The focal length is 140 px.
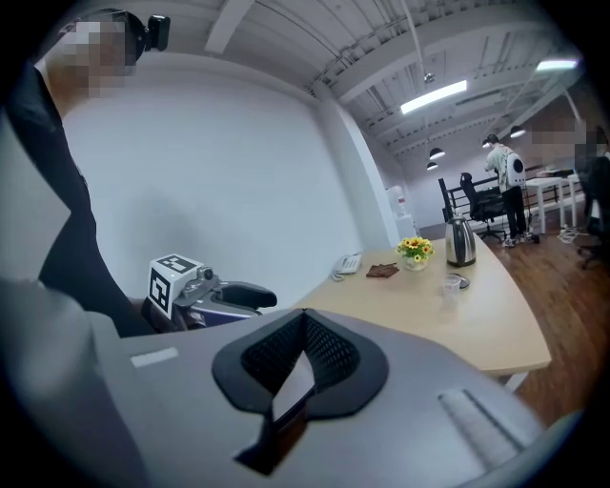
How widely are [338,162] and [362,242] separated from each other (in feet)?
3.113

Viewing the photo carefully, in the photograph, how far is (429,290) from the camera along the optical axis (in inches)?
18.20

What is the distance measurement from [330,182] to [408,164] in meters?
5.539

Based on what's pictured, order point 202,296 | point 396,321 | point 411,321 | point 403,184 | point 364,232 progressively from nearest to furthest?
point 202,296, point 411,321, point 396,321, point 364,232, point 403,184

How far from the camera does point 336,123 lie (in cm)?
137.9

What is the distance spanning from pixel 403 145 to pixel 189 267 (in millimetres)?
5848

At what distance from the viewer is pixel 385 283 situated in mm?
664

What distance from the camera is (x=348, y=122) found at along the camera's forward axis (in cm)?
142.6

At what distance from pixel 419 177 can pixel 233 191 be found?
6.360 m

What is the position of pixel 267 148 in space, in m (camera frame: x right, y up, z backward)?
(-0.265, 0.641, -0.879)

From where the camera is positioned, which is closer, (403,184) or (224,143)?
(224,143)

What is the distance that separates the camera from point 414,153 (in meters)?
4.241

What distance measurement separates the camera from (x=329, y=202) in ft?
4.049

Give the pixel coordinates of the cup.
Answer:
(449,287)

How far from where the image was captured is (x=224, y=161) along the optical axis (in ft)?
2.194

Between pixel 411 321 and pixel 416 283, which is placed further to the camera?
pixel 416 283

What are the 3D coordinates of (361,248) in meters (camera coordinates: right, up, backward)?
(0.603, -0.080, -1.488)

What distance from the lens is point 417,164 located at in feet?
14.102
